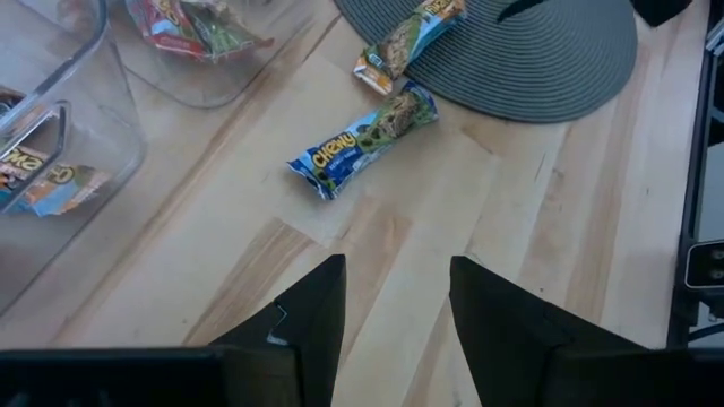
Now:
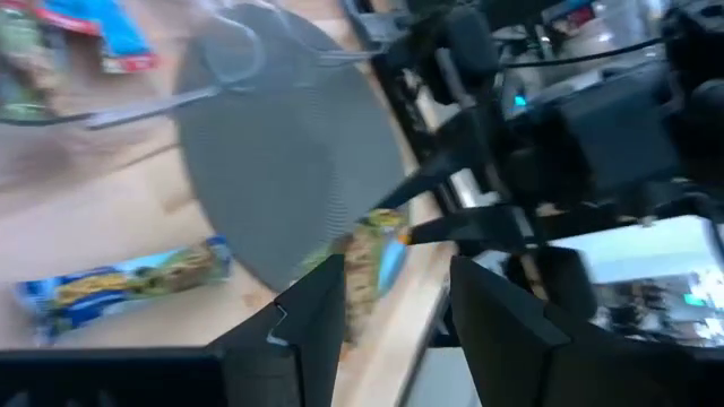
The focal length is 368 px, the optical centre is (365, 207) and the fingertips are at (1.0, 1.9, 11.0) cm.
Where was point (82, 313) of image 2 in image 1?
[338, 172]
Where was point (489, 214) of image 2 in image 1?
out of view
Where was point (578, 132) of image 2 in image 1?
out of view
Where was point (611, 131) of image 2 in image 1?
out of view
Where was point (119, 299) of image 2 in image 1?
[358, 153]
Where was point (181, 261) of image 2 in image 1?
[390, 110]
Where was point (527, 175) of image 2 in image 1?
out of view
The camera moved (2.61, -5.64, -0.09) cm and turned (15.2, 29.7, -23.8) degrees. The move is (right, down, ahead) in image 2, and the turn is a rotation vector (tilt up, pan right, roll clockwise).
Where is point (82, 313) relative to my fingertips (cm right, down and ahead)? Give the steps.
In image 1: (338, 172)
Lens distortion: small
With the camera's turn undone = (338, 172) rotated by (-15.2, -29.7, 23.8) degrees = (121, 217)
Parallax in y = 217 − 313 = -96 px
Pixels from centre = 217 − 207 = 10 px
Depth = (focal length × move down − pixels from centre × move ahead) / parallax = (368 × (-5.64) − 10 × (-0.09)) / (-96) = (-2075.52 − (-0.9)) / (-96) = -2074.62 / (-96) = 21.6 cm
Right of the camera ≈ -16.9 cm
Down from the camera ≈ 6.4 cm
Offset = (right, down, depth) − fingertips = (-16.9, 6.4, 21.6) − (1.0, 1.9, 11.0) = (-17.9, 4.5, 10.6) cm
Between the fingers? no
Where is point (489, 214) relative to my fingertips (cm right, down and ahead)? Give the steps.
In image 1: out of view, so can't triangulate
Depth by eye ≈ 20.9 cm
Right of the camera = (x − centre x) × depth / focal length = (489 − 365) × 20.9 / 368 = 7.0 cm
Down from the camera = (y − centre y) × depth / focal length = (214 − 207) × 20.9 / 368 = 0.4 cm
Offset = (right, down, depth) − fingertips = (7.0, 0.4, 20.9) − (1.0, 1.9, 11.0) = (6.0, -1.5, 9.9) cm
Between the fingers? no
